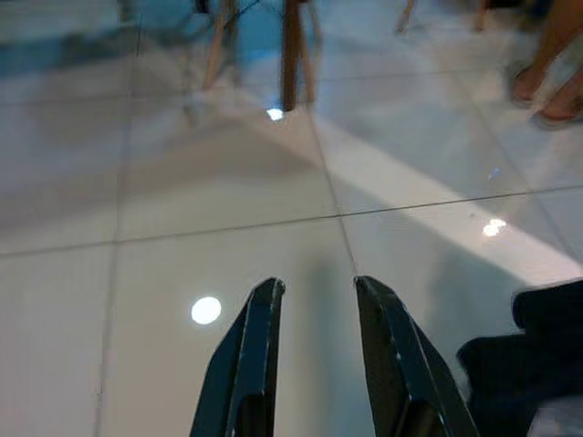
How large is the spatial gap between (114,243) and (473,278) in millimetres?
874

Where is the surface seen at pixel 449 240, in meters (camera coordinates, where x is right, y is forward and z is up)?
(0.400, 0.943, -0.055)

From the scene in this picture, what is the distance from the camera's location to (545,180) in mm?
1046

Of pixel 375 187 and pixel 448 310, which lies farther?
pixel 375 187

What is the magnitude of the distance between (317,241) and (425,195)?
33.7cm

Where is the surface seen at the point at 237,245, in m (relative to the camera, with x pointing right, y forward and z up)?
(-0.131, 0.919, -0.067)

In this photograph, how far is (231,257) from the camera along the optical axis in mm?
902

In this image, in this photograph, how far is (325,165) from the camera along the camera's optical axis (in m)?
1.074

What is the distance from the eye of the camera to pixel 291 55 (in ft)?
3.483

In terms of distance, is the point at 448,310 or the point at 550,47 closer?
the point at 448,310

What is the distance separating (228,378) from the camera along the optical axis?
0.237 ft

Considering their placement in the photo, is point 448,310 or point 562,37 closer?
point 448,310

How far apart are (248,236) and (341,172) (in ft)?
1.077

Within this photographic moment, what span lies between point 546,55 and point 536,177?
36.9cm

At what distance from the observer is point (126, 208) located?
3.200 ft

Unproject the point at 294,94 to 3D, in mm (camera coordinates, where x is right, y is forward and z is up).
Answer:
(9, 1182, 393)

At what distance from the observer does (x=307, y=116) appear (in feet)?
3.910

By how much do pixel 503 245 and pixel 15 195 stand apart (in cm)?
126.9

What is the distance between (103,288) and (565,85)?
55.18 inches

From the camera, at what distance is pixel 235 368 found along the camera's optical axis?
2.88 inches

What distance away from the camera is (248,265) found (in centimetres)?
89.1
